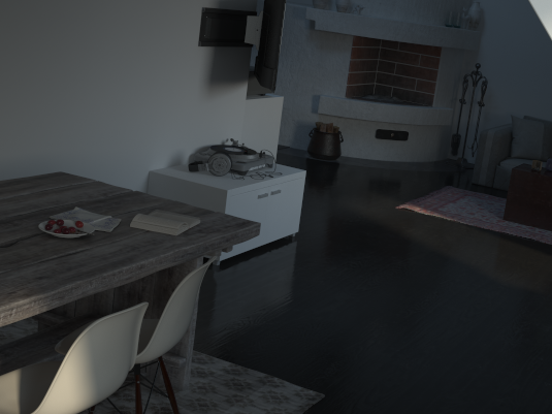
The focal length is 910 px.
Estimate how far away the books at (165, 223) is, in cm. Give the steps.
Edges: (135, 216), (194, 226)
Physical size ~ 25.1 cm
Size in the image = sqrt((194 - 135)**2 + (226 - 216)**2) = 60 px
Depth = focal length * physical size / size in the image = 910 * 25.1 / 60 = 380.7 cm
